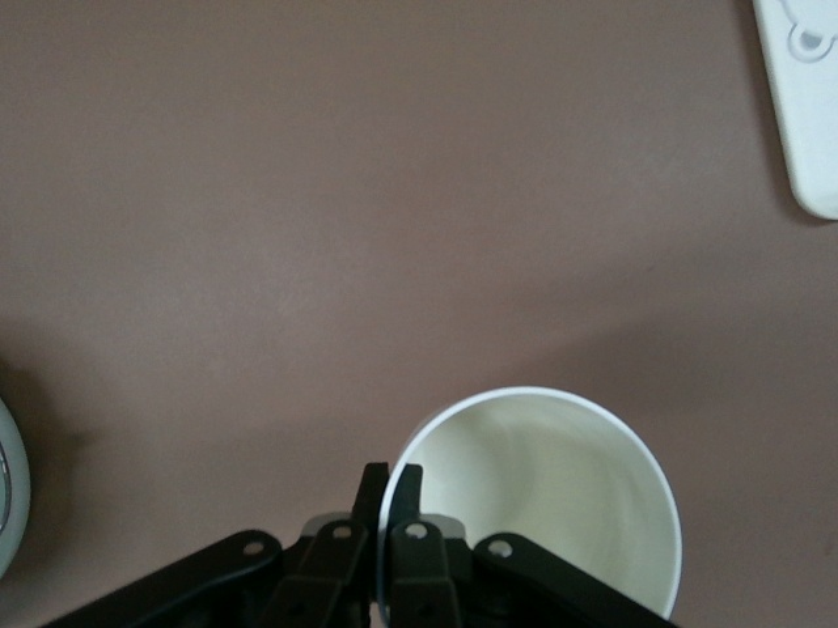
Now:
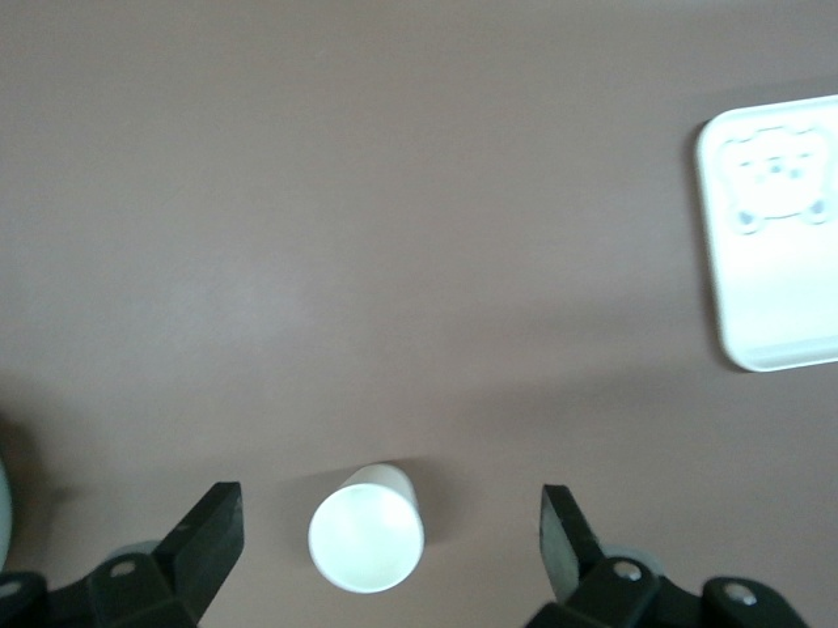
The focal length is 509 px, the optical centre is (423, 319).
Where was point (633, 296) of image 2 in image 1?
[683, 152]
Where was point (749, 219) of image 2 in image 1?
[817, 41]
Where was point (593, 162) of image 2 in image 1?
[624, 1]
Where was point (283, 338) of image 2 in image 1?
[293, 244]
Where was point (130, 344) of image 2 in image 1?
[128, 271]
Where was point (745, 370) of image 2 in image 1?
[825, 221]
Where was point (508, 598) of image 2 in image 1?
hidden
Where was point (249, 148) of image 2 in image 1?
[230, 34]
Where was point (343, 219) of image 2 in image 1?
[344, 102]
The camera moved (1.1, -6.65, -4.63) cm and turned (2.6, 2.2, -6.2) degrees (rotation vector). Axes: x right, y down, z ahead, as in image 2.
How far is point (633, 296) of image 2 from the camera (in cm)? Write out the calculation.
Match in image 1: (683, 152)
Lens distortion: small
Without the rotation = (683, 152) rotated by (-2.6, -2.2, 6.2) degrees = (670, 207)
Parallax in y = 207 − 296 = -89 px
Pixels from centre = 207 − 319 = -112 px
Depth = (focal length × move down − pixels from centre × move ahead) / parallax = (509 × (-6.65) − (-112) × (-4.63)) / (-89) = (-3384.85 − 518.56) / (-89) = -3903.41 / (-89) = 43.9 cm
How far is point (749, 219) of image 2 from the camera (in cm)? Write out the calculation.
Match in image 1: (817, 41)
Lens distortion: small
Without the rotation = (817, 41) rotated by (-2.6, -2.2, 6.2) degrees = (804, 118)
Parallax in y = 118 − 219 = -101 px
Pixels from centre = 118 − 319 = -201 px
Depth = (focal length × move down − pixels from centre × move ahead) / parallax = (509 × (-6.65) − (-201) × (-4.63)) / (-101) = (-3384.85 − 930.63) / (-101) = -4315.48 / (-101) = 42.7 cm
